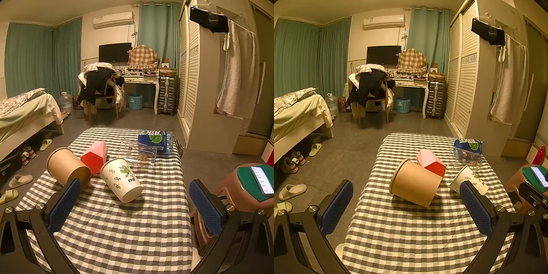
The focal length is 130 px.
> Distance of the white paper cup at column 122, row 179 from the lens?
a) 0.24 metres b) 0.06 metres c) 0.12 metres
a
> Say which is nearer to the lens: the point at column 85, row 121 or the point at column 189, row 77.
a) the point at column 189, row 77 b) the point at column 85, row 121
a
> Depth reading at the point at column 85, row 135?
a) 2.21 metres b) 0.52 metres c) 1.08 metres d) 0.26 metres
b
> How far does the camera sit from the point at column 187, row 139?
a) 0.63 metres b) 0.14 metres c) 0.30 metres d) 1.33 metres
d
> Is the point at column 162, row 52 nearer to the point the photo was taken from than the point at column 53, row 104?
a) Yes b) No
b
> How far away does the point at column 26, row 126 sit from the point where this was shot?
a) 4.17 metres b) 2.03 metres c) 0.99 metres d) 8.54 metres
c
